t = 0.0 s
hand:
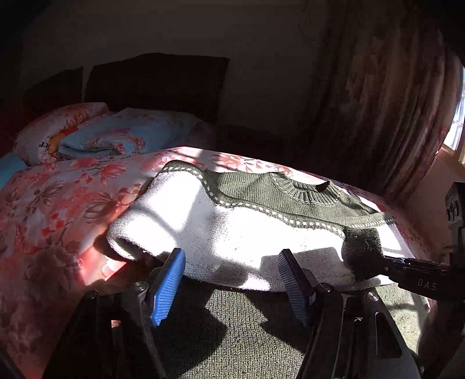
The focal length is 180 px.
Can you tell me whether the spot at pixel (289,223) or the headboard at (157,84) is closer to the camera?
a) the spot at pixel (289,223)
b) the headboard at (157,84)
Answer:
a) the spot at pixel (289,223)
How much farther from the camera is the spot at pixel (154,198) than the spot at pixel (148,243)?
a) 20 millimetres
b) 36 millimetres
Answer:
b) 36 millimetres
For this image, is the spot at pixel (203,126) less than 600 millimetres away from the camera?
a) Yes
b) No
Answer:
b) No
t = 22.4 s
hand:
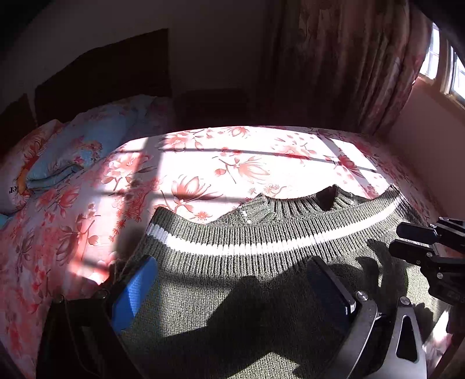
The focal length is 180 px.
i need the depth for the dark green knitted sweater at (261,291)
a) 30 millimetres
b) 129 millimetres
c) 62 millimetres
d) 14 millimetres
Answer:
b) 129 millimetres
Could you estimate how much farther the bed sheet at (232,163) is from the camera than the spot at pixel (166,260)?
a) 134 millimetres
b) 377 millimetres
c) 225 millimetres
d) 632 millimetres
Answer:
a) 134 millimetres
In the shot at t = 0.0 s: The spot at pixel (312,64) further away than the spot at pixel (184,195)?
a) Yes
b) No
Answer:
a) Yes
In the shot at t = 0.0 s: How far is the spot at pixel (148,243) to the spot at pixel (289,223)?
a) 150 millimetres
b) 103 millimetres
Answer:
a) 150 millimetres
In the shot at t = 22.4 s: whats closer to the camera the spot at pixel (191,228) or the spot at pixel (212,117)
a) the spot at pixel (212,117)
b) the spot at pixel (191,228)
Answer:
b) the spot at pixel (191,228)
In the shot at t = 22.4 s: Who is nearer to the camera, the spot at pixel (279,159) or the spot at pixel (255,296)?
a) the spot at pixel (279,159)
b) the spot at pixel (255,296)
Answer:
b) the spot at pixel (255,296)
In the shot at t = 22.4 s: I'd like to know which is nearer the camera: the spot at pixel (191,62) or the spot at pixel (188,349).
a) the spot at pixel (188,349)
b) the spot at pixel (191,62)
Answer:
a) the spot at pixel (188,349)
